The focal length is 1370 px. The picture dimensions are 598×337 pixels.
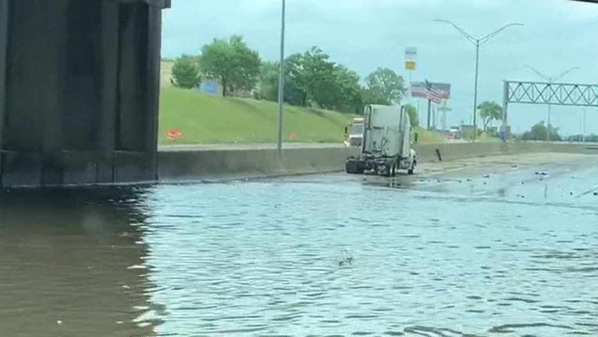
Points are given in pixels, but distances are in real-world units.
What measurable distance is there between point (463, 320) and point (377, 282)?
10.7 ft

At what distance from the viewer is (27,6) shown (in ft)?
133

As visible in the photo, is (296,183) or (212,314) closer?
(212,314)

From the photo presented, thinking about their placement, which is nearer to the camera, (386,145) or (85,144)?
(85,144)

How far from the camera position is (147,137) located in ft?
157

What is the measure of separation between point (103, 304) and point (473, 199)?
24769 millimetres

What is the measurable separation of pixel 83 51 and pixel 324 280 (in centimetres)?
3011

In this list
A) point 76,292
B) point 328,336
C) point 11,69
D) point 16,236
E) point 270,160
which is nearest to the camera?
point 328,336

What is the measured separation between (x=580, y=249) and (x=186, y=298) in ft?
31.0

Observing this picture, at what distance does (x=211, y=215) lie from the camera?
2799 centimetres

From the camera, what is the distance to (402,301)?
46.9 ft

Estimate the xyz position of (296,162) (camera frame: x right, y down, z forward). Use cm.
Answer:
(-12, -24, 5742)

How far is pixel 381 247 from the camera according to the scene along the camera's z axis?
2106 cm

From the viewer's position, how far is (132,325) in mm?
12205

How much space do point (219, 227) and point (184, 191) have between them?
15.1 metres

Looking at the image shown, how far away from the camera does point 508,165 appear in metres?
74.5

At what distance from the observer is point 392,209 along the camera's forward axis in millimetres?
31721

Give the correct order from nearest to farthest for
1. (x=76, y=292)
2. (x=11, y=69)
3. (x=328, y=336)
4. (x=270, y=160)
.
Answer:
(x=328, y=336)
(x=76, y=292)
(x=11, y=69)
(x=270, y=160)

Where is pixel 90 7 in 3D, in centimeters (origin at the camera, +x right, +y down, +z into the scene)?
(-673, -521, 4466)

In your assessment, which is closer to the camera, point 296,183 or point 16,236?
point 16,236

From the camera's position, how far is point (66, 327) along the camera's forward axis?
12028mm

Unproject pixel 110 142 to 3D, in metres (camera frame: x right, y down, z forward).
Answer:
(-6.14, -0.87, 45.07)

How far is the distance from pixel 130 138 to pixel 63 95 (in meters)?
4.12
